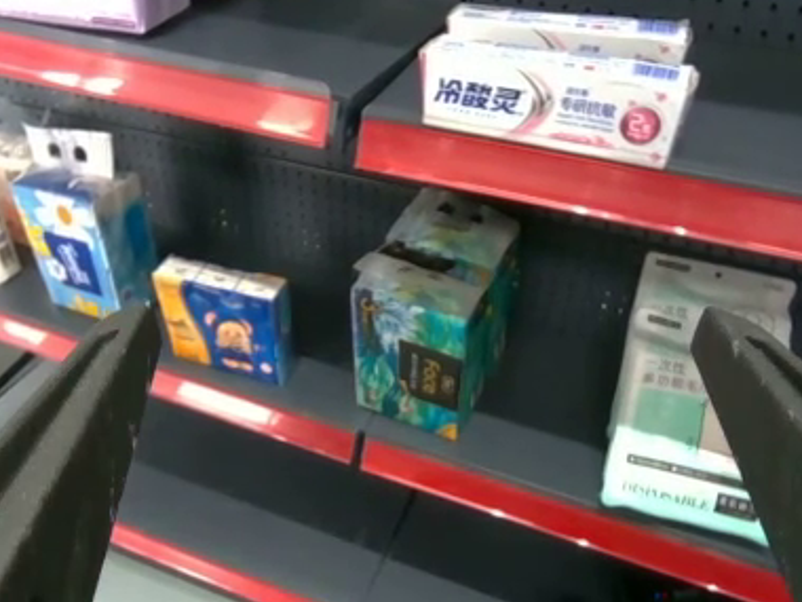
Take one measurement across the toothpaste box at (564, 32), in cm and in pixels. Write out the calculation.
Physical size ≈ 18.7 cm
Edge pixels: (448, 22), (689, 44)
Size in the image = √((689 - 448)² + (44 - 22)²) = 242 px
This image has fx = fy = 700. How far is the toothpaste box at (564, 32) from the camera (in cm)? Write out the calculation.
Depth = focal length × physical size / size in the image = 700 × 18.7 / 242 = 54.1 cm
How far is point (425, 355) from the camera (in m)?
0.73
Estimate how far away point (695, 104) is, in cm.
57.1
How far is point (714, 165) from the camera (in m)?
0.49
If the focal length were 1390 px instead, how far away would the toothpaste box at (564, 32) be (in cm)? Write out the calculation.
Depth = focal length × physical size / size in the image = 1390 × 18.7 / 242 = 107.4 cm
